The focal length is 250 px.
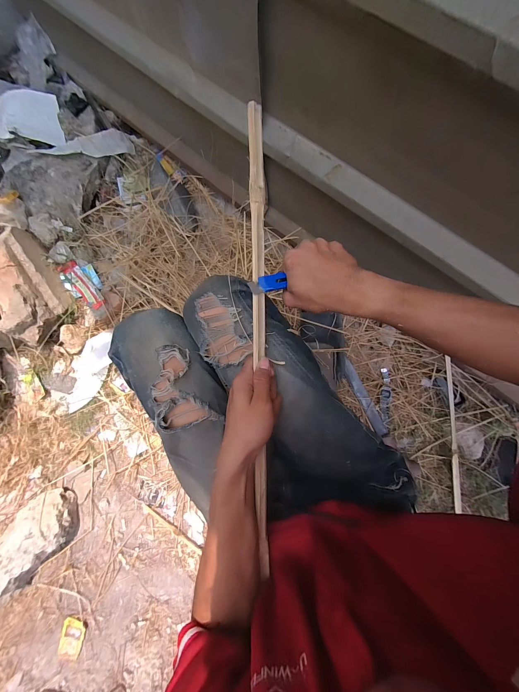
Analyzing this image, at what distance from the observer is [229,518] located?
301 mm

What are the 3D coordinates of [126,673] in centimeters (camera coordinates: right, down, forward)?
(-38.0, 93.2, 70.8)

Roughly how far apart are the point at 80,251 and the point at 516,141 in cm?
106.9

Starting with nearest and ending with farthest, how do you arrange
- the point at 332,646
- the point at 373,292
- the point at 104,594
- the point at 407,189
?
1. the point at 332,646
2. the point at 373,292
3. the point at 407,189
4. the point at 104,594

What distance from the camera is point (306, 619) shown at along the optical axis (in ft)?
0.783

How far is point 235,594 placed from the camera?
300 mm

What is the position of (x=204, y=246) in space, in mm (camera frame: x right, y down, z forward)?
(-187, -337, 847)

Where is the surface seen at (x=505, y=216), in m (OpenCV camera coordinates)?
(0.362, -0.191, 0.366)

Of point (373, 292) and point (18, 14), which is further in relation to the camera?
point (18, 14)

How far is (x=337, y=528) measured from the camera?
0.320m

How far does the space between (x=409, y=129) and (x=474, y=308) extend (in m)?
0.299

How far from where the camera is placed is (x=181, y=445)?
37.0cm

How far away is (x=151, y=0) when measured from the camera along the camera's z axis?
488mm

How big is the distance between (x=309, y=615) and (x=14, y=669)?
1.111 m

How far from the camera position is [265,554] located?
13.57 inches

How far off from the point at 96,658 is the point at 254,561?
34.87 inches

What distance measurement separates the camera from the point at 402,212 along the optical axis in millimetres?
474

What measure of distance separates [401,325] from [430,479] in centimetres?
66.1

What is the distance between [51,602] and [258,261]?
1.156 meters

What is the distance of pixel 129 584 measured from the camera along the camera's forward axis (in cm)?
75.2

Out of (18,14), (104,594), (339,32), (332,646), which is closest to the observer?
(332,646)

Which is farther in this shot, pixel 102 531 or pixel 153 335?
pixel 102 531

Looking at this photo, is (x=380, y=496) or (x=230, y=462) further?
(x=380, y=496)
